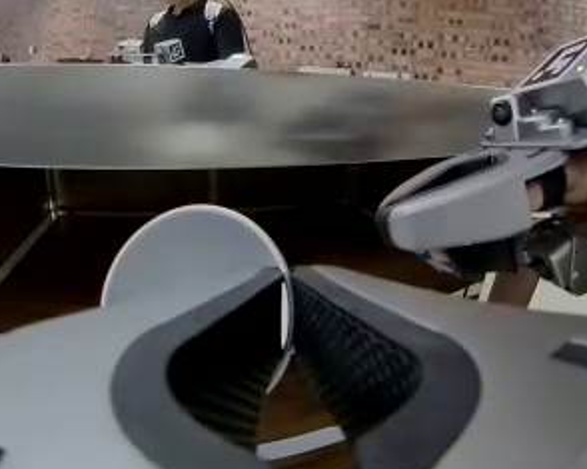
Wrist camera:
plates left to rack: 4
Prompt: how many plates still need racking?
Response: There are 4 plates left to rack.

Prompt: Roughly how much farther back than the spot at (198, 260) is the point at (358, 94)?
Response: About 93 millimetres.

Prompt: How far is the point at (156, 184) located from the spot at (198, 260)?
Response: It's about 545 millimetres.

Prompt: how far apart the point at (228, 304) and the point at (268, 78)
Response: I'd say 166 millimetres.

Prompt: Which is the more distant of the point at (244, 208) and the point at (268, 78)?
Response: Probably the point at (244, 208).

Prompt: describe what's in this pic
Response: A wrist-camera view shows gripper jaws around a round, plate-like object, with a second gripper on the right, a metal table edge ahead and a person in front of a brick wall behind it.

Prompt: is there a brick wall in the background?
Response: Yes, there's a brick wall at the back.

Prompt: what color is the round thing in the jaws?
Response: It's white.

